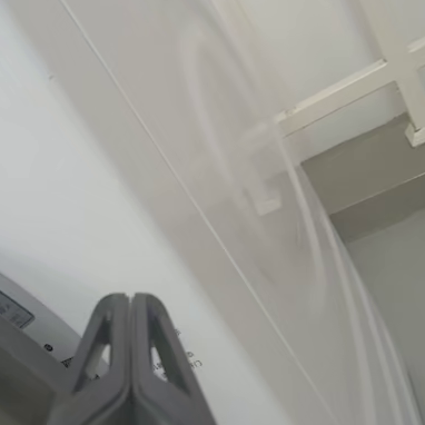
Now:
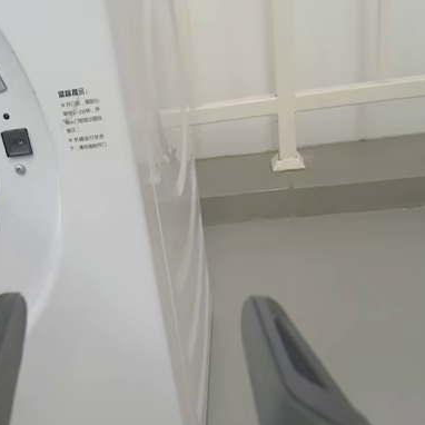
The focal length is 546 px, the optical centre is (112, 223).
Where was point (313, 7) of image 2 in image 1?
out of view
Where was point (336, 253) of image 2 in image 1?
out of view
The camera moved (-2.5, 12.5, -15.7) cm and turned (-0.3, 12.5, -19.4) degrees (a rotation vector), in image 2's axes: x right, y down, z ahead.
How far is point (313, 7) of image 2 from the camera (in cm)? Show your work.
In image 1: out of view, so can't triangulate
Estimated depth ≈ 108.8 cm
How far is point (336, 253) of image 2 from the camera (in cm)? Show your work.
In image 1: out of view, so can't triangulate
Estimated depth ≈ 102.6 cm
